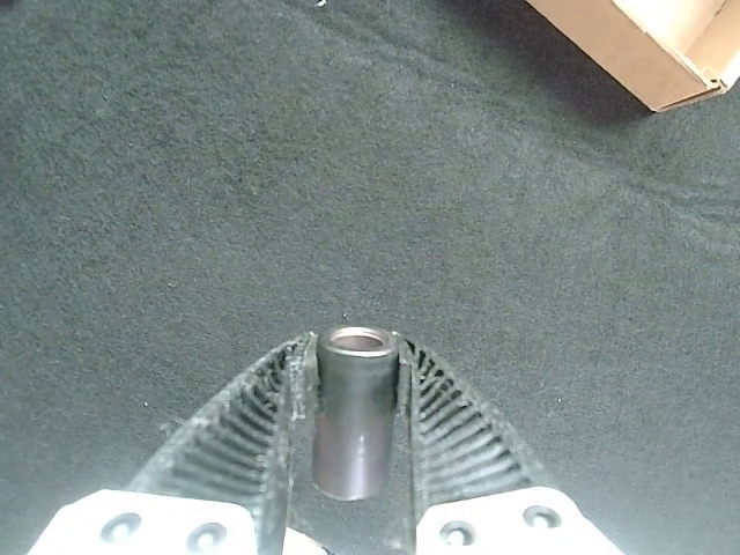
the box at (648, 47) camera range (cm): 21.4
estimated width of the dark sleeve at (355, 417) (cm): 1.9
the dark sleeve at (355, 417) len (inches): 1.7
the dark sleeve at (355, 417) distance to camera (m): 0.127
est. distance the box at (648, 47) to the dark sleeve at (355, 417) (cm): 19.3
